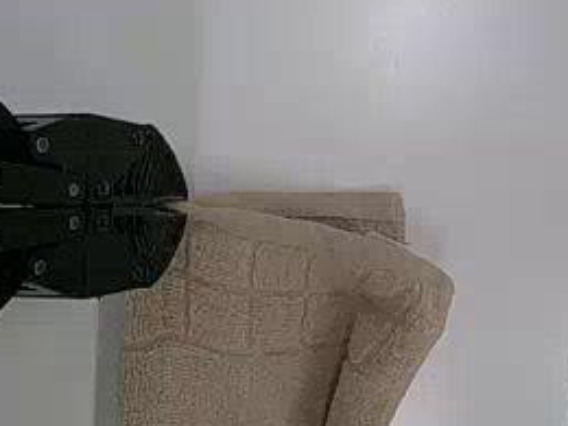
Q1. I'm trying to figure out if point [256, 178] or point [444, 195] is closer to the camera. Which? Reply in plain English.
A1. Point [256, 178], I think.

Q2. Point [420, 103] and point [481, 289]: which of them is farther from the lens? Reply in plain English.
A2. It's point [481, 289].

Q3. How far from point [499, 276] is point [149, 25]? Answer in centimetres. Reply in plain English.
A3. Somewhere around 26.9 cm.

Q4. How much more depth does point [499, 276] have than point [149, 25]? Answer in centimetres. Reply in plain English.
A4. 11.0 cm behind.

